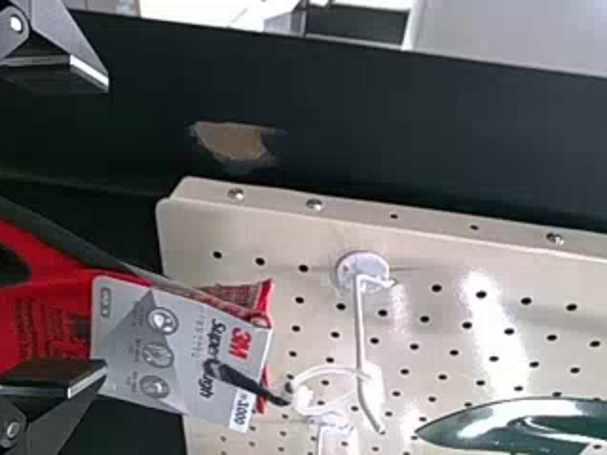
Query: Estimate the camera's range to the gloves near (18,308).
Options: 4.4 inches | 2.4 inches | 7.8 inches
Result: 7.8 inches
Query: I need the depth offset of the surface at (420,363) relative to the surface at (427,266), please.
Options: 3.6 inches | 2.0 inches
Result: 2.0 inches
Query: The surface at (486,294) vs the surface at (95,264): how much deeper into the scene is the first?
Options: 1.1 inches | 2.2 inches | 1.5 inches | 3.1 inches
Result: 3.1 inches
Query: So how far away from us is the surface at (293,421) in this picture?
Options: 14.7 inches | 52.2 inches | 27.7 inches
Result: 14.7 inches
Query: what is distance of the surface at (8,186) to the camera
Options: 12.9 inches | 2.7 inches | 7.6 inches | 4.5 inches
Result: 12.9 inches
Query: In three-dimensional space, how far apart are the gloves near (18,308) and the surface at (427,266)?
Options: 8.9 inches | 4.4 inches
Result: 8.9 inches
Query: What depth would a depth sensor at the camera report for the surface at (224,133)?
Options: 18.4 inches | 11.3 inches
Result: 11.3 inches
